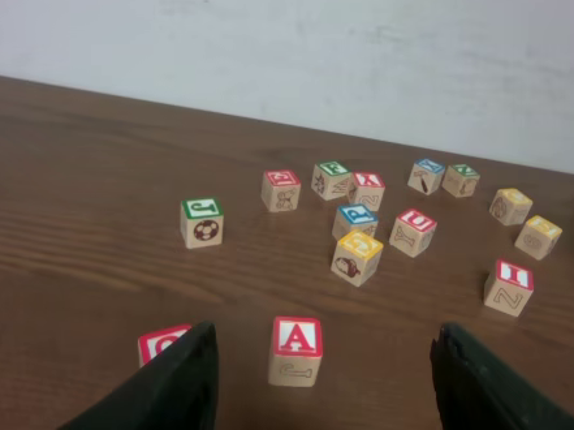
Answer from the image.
If the hand keeps moving straight where it points, how far until the fingertips are level with the yellow-faced wooden cube at x=512, y=203? In cm, please. Just the number.

34.7

Sideways distance, fingertips to the yellow-faced wooden cube at x=512, y=203? In cm, please. Just the number. Count right as positive.

21.0

